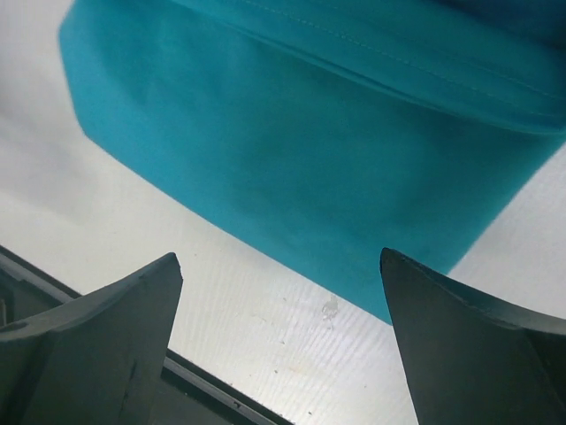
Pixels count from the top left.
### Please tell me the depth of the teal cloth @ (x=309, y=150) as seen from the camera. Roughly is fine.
Roughly 17 centimeters from the viewpoint.

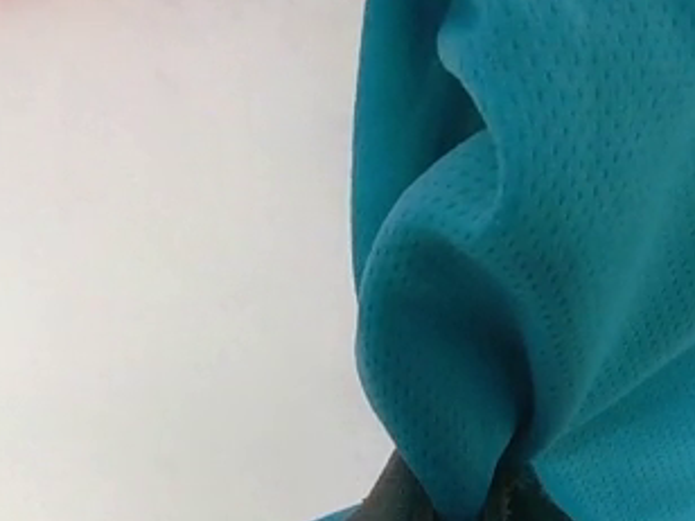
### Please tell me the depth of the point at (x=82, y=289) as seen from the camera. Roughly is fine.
Roughly 38 centimeters from the viewpoint.

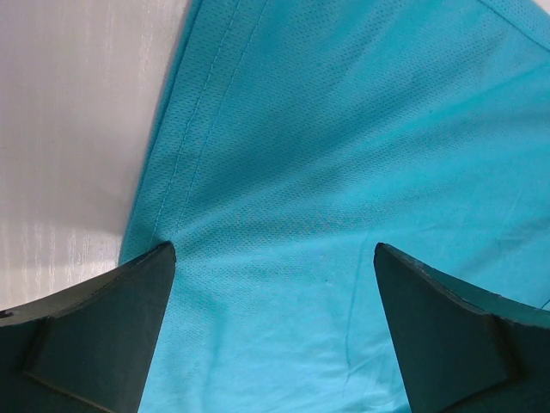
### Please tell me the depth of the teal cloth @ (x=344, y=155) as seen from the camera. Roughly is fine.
Roughly 15 centimeters from the viewpoint.

